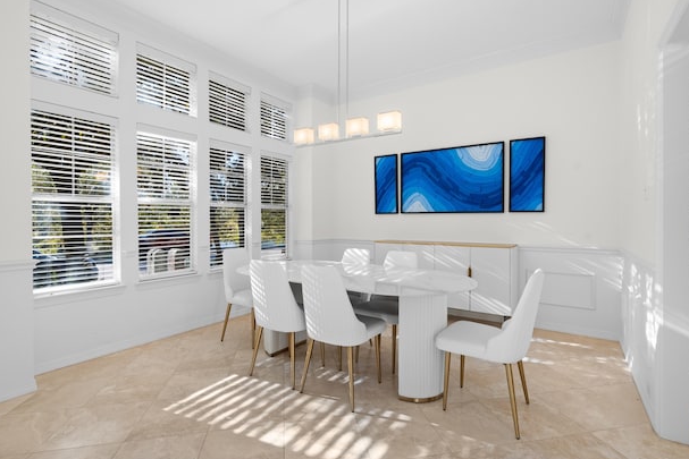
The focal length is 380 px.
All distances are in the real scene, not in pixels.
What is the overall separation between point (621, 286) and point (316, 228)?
11.9 ft

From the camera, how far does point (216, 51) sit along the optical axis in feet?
14.0

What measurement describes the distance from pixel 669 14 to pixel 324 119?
4169 millimetres

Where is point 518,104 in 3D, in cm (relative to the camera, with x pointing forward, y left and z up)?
(424, -196, 141)

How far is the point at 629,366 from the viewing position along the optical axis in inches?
119

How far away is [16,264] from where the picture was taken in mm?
2645

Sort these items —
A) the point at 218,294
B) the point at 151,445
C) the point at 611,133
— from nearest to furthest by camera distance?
the point at 151,445
the point at 611,133
the point at 218,294

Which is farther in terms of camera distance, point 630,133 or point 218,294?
point 218,294

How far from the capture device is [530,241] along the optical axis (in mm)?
4171

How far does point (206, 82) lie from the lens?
427cm

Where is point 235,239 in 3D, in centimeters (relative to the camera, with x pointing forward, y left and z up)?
(470, 134, -13)

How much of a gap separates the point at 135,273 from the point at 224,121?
2011mm

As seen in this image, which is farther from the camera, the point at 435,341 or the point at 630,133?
the point at 630,133

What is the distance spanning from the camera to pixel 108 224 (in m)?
3.46

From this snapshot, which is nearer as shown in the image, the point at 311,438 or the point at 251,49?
the point at 311,438

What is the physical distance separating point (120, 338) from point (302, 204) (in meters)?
2.77

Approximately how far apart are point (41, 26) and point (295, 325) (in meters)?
3.09

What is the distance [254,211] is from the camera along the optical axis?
4.86 m

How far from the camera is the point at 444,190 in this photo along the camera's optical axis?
473 centimetres

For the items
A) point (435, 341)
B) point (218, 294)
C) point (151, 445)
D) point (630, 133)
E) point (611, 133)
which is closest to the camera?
point (151, 445)

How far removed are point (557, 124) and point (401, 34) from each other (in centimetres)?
191

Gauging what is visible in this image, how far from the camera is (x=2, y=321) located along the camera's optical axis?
8.51 ft

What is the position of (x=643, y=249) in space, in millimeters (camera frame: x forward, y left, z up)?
(2529, -2021, -139)
